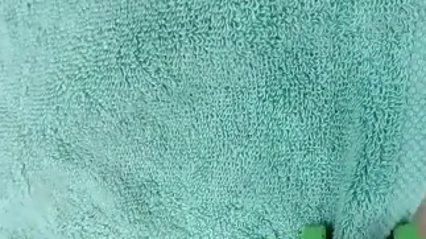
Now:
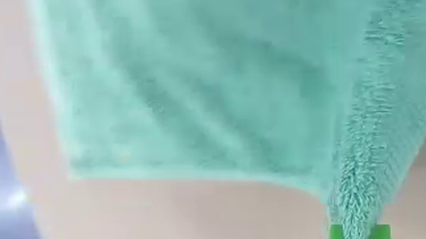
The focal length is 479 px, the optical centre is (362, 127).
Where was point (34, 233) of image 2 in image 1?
out of view
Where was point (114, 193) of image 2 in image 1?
out of view
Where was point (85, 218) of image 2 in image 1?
out of view
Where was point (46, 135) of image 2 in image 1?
out of view
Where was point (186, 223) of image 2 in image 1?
out of view
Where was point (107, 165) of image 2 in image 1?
out of view
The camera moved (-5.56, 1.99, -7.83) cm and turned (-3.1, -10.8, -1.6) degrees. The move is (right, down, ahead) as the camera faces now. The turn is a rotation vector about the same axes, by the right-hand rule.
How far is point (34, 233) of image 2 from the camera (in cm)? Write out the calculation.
Match in image 1: out of view, so can't triangulate
Estimated depth ≈ 177.4 cm
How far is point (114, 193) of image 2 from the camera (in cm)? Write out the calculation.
Match in image 1: out of view, so can't triangulate
Estimated depth ≈ 31.3 cm
